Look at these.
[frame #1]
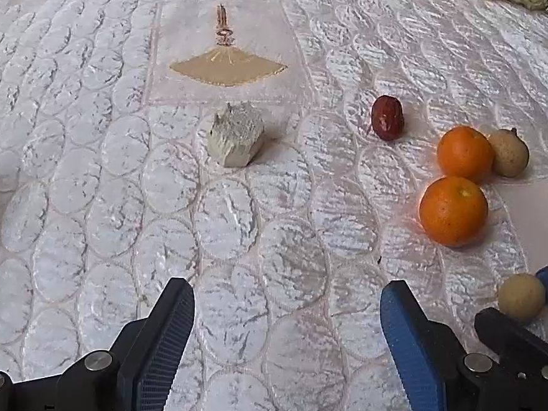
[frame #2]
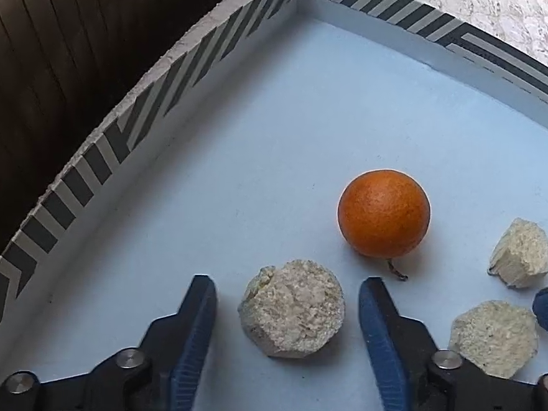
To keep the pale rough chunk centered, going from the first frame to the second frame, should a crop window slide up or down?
down
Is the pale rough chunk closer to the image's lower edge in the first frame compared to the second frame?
no
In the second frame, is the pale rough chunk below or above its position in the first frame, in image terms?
below
